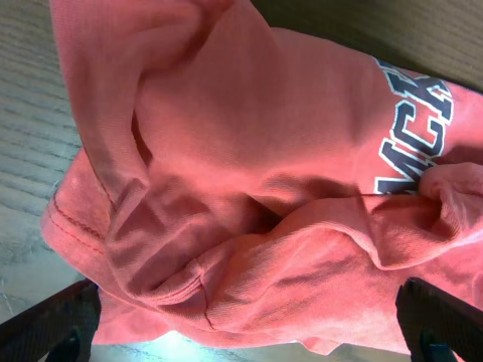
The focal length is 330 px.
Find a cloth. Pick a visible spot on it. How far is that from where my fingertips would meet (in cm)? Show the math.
Where the fingertips would meet: pixel (244, 297), depth ≈ 9.5 cm
Cloth: pixel (292, 176), depth ≈ 13.1 cm
Ahead = object depth − fingertip depth = 13.1 − 9.5 = 3.6 cm
Right of the fingertips ≈ 1.9 cm
Down from the fingertips ≈ -3.6 cm
Total distance = √(ahead² + right² + down²) = √(3.6² + 1.9² + (-3.6)²) = 5.4 cm
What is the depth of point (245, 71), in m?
0.115
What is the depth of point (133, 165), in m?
0.116
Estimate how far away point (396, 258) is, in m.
0.139
